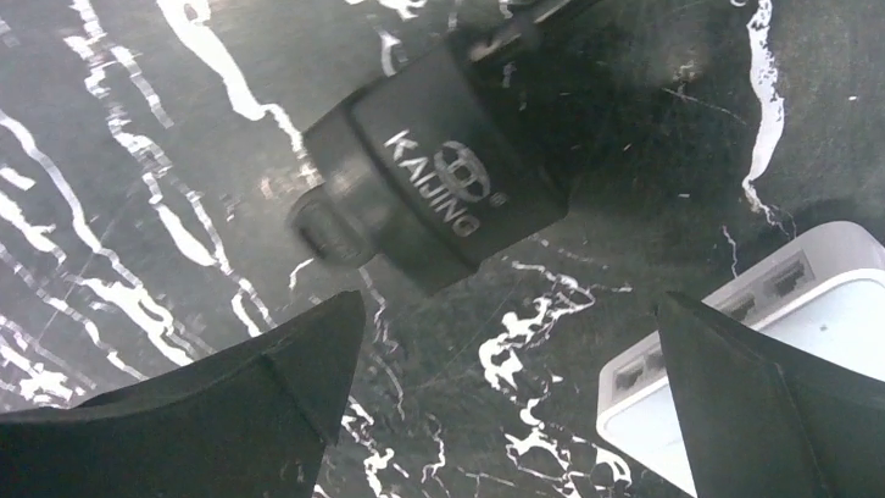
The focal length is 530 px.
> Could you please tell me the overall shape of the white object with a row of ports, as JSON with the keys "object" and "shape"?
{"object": "white object with ports", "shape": "box with rounded corners"}
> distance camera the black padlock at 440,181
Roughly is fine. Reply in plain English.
13 cm, roughly.
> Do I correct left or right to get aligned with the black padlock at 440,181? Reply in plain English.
Hmm, left.
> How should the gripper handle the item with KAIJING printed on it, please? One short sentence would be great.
Grip it firmly across the sides of its blocky main body.
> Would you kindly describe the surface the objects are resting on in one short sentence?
They are on a dark surface with white, marble-like veins.
